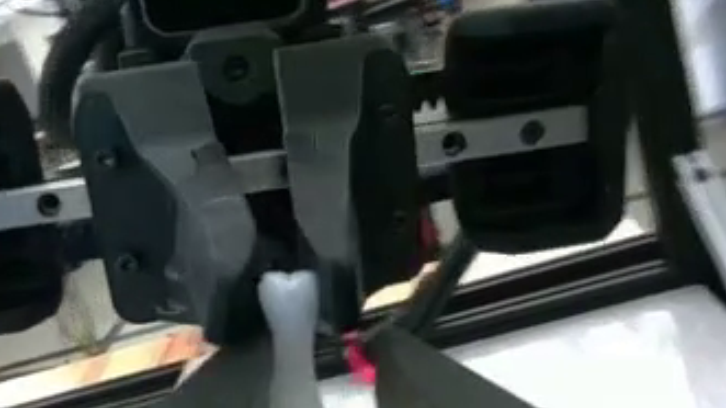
1. The spot at pixel (x=584, y=102) or the spot at pixel (x=645, y=299), farther from camera? Answer in a sentence.
It's the spot at pixel (x=645, y=299).
2. i need the depth for the spot at pixel (x=448, y=121)
Answer in centimeters. Tell me briefly.
About 18.6cm from the camera.
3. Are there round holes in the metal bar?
Yes, there are.
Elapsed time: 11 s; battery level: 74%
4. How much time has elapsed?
The elapsed time is 11 seconds.
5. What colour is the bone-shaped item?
The bone-shaped item is a pale bluish white.
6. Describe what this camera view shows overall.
A dark grey and black gripper mechanism fills much of the view, with a light metal bar running across it. A small pale item with a bone-like end is near the gripper's tips. Behind it are black frame bars, a bright white surface and a blurry, cluttered background.
7. Say how much deeper the spot at pixel (x=3, y=174) sits than the spot at pixel (x=345, y=314). Answer in centimeters. Tell me briefly.
Estimated 3.4cm.
8. Does the white trinket seen at (x=292, y=349) or the spot at pixel (x=553, y=112) sit farther from the camera? Answer in a sentence.
That's the spot at pixel (x=553, y=112).
